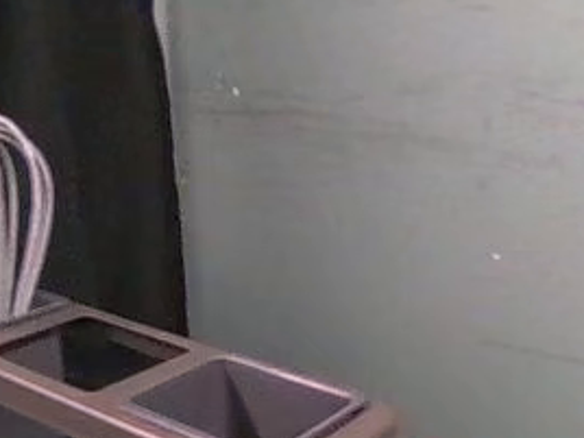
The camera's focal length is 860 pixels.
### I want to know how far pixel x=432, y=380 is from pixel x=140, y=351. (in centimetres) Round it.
59 cm

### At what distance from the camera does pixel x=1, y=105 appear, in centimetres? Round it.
92 cm

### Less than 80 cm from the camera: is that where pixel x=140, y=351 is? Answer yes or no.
Yes

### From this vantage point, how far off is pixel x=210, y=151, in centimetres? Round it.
99 cm

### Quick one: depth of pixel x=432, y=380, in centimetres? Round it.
87 cm

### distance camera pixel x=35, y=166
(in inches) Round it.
13 in

